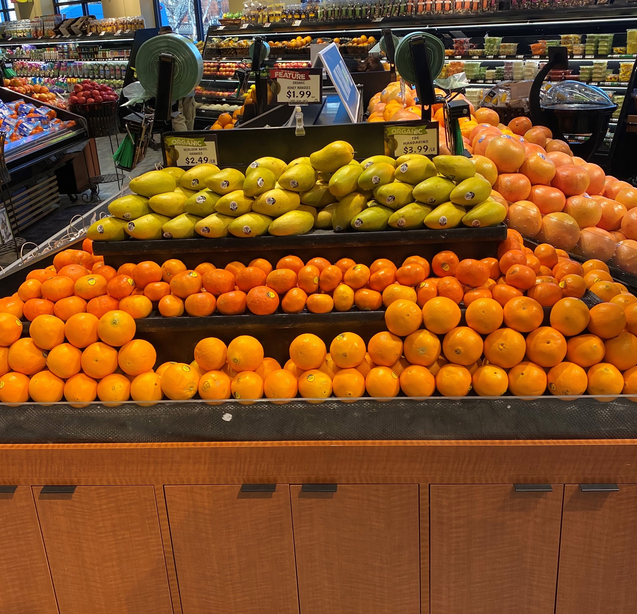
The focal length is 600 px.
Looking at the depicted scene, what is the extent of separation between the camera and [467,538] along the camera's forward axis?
161cm

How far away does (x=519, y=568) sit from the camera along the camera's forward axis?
1.62 m

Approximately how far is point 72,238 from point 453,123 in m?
1.79

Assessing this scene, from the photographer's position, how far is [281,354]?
74.0 inches

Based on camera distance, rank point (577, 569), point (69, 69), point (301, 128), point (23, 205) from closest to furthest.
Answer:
point (577, 569)
point (301, 128)
point (23, 205)
point (69, 69)

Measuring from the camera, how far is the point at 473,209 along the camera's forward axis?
179 centimetres

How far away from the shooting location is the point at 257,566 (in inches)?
66.0

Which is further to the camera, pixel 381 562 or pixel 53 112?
pixel 53 112

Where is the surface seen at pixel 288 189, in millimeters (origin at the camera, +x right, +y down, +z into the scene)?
(-90, -361, 1845)

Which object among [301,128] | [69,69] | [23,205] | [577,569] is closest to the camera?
[577,569]

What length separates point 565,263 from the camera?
184 centimetres

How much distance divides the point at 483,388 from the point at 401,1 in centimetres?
747

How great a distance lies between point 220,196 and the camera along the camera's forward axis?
6.23 ft

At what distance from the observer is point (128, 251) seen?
188cm

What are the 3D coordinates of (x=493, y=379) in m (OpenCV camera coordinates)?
(0.46, 0.19, 1.59)

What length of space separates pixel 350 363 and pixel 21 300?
3.47 ft

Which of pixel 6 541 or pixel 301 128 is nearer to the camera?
pixel 6 541

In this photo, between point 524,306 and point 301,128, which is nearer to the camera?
point 524,306

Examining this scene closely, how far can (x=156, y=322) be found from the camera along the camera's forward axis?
1.78 meters

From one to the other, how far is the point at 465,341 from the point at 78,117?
20.8ft

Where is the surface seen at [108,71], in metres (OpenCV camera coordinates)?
(-3.78, -4.24, 10.81)

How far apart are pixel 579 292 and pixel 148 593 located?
1.50 m

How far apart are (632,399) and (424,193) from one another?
79cm
